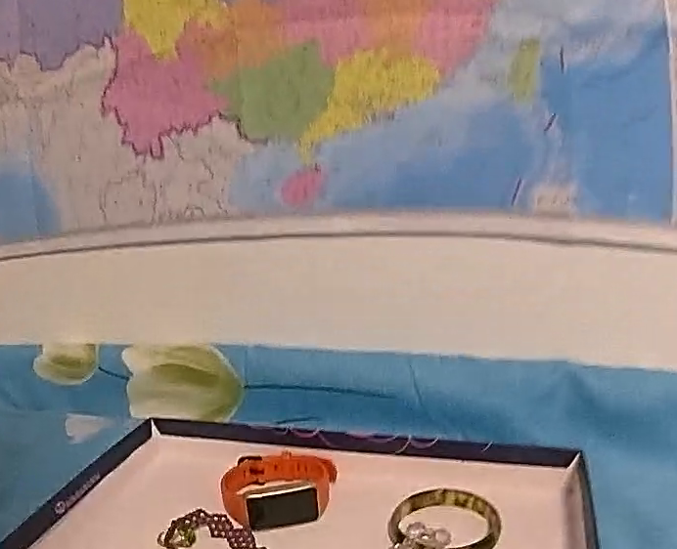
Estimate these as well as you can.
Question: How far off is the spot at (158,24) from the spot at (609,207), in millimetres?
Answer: 382

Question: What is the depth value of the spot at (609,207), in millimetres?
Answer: 400

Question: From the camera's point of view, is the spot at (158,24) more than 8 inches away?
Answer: Yes

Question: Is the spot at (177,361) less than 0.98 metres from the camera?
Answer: Yes

